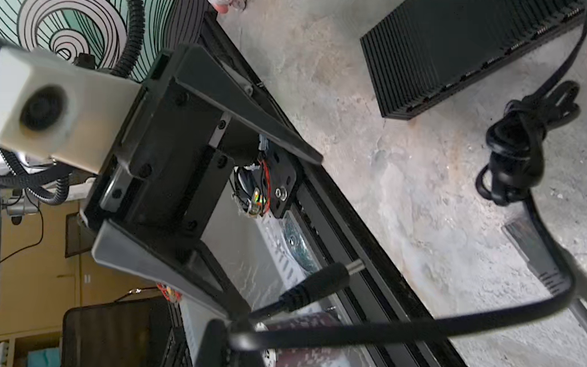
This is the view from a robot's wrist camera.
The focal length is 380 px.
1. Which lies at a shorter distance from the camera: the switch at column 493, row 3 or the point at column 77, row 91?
the point at column 77, row 91
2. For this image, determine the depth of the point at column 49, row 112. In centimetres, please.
14.0 cm
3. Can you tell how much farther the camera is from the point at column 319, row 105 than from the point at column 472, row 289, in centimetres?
11.9 cm
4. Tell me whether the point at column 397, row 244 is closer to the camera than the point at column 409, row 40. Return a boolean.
false
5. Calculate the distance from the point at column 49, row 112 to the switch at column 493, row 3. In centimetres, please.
23.5 cm
